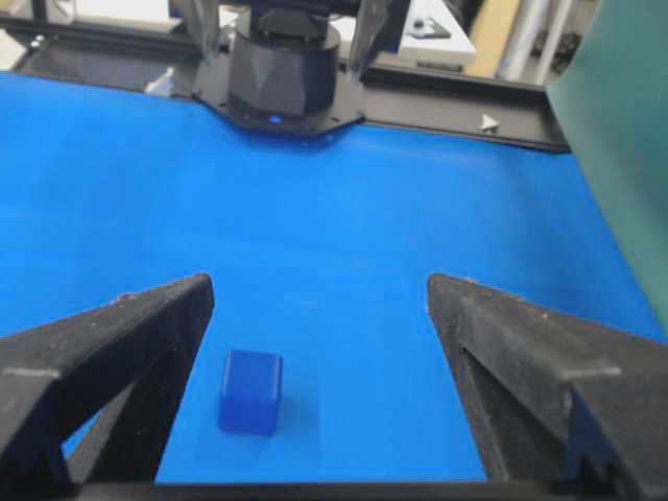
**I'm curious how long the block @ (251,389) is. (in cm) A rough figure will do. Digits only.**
5

